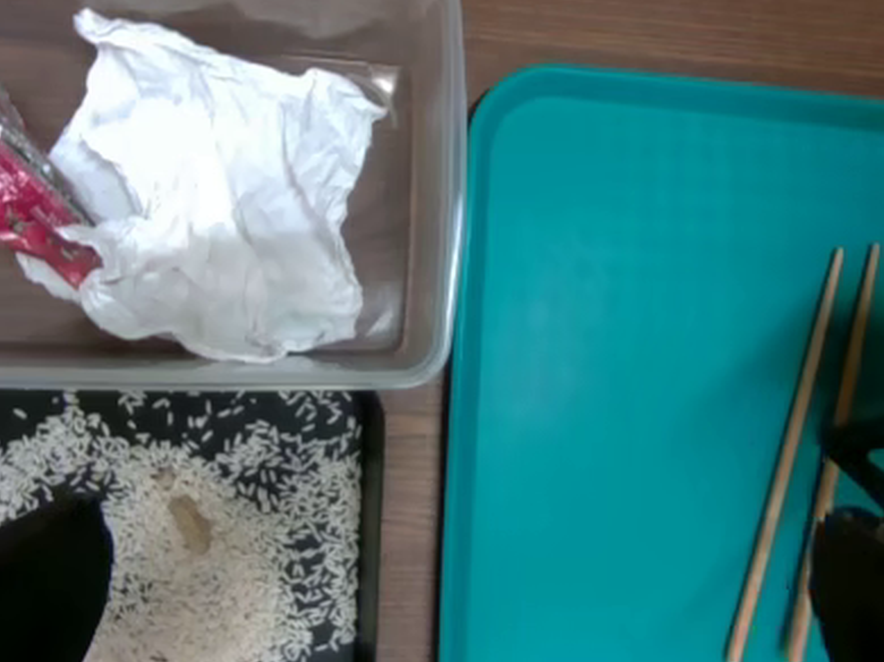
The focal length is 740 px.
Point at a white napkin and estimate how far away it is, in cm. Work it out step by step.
Position in the image: (207, 155)
Edge pixels: (53, 160), (338, 228)
Span in the image = √((338 - 53)² + (228 - 160)²) = 293 px
Physical span ≈ 14.6 cm
Distance from the camera = focal length · physical span / span in the image = 740 · 14.6 / 293 = 36.9 cm
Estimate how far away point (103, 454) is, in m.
0.366
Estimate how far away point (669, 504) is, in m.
0.408
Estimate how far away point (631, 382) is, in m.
0.412
